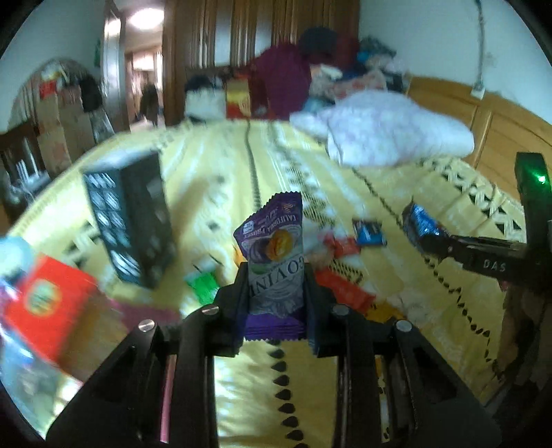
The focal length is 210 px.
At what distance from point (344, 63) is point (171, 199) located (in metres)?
1.61

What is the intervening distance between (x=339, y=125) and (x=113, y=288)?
86.5 centimetres

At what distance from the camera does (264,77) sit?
1.31 meters

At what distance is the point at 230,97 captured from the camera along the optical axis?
1.46m

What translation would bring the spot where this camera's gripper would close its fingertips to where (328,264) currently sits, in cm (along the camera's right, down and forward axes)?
(9.4, 4.2, 21.0)

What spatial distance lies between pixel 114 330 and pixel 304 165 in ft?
2.18

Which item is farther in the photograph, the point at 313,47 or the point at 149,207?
the point at 313,47

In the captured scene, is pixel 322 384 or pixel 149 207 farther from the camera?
pixel 149 207

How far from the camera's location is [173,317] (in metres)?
0.23

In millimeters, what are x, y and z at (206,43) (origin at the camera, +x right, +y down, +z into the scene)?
(-605, -1613, 1367)

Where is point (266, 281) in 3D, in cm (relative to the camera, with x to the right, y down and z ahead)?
(-0.3, 3.0, 9.9)

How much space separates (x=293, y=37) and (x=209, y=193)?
6.253 feet

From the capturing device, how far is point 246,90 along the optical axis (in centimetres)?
137.0

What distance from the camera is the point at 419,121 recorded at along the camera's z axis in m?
0.64

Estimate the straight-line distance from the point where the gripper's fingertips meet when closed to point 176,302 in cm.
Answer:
20.6

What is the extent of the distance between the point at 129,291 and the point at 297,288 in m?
0.29

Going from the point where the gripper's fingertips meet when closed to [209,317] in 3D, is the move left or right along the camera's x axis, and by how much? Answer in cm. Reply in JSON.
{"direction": "left", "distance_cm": 2.3}

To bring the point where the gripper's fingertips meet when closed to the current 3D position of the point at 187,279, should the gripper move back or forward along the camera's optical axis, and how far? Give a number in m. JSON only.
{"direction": "forward", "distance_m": 0.147}

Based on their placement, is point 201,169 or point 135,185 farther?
point 201,169

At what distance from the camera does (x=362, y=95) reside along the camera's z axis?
1.05 m

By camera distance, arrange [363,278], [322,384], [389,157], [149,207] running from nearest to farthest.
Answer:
[322,384]
[149,207]
[363,278]
[389,157]

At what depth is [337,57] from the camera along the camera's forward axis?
123.9 cm

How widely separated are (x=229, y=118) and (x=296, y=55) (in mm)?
768

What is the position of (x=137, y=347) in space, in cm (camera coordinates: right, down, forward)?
(-4.6, 4.4, 5.1)

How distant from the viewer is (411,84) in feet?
3.29

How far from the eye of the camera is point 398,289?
293 millimetres

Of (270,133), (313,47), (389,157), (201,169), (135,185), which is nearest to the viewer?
(135,185)
